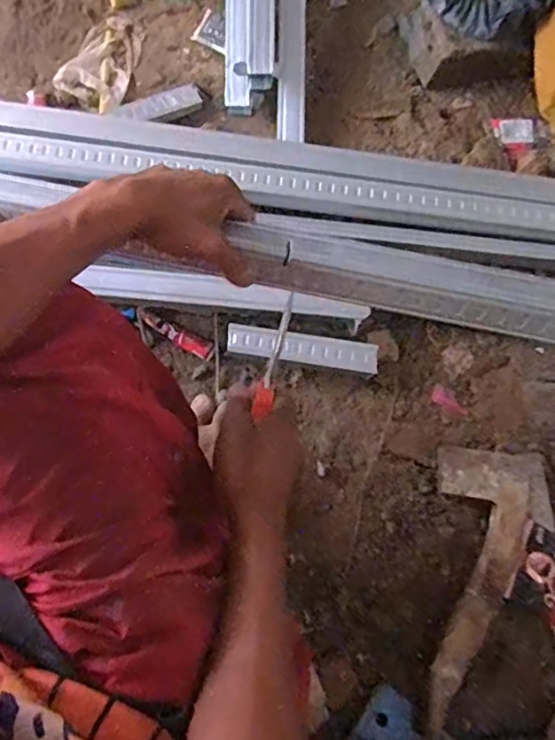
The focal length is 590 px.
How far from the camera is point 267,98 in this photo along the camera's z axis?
80.9 centimetres

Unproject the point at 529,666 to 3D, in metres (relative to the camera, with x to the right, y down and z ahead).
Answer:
(0.258, 0.307, 0.674)

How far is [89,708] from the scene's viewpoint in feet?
1.102

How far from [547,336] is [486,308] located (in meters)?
0.052

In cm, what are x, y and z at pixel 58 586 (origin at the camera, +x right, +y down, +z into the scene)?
(-12.9, 12.7, 34.3)

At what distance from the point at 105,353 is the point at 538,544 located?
535 mm

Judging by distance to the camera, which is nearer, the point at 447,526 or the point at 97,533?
the point at 97,533

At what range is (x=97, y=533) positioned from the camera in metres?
0.354

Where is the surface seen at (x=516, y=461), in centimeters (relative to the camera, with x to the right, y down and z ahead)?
(26.1, 10.0, 70.3)

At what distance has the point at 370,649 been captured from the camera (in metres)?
0.652

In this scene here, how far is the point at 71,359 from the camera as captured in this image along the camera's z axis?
0.378 meters

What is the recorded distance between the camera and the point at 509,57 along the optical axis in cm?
84.4

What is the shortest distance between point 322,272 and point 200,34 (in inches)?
23.76

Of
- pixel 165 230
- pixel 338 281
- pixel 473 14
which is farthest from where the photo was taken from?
pixel 473 14

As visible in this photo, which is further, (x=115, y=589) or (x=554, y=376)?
(x=554, y=376)

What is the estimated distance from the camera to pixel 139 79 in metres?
0.819

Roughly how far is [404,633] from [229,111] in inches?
27.05

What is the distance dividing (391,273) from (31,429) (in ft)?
0.932

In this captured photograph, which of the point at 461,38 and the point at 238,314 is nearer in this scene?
the point at 238,314

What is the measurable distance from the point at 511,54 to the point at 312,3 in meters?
0.305

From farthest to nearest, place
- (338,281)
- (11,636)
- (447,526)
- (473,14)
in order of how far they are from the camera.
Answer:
(473,14) → (447,526) → (338,281) → (11,636)

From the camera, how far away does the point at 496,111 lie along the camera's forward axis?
34.38 inches

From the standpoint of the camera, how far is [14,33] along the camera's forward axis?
787 mm
